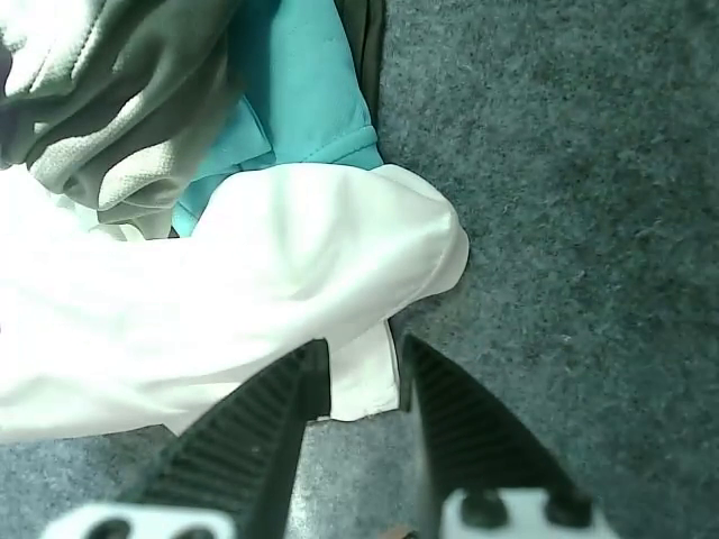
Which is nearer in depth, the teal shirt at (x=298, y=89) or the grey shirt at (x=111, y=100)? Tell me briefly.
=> Closer: the grey shirt
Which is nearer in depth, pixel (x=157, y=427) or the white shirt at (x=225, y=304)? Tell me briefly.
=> Closer: the white shirt at (x=225, y=304)
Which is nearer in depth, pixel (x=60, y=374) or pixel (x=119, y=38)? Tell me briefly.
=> Closer: pixel (x=119, y=38)
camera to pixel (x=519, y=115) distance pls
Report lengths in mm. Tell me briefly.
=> Estimated at 240 millimeters.
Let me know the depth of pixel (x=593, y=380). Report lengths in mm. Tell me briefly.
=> Around 250 millimeters.
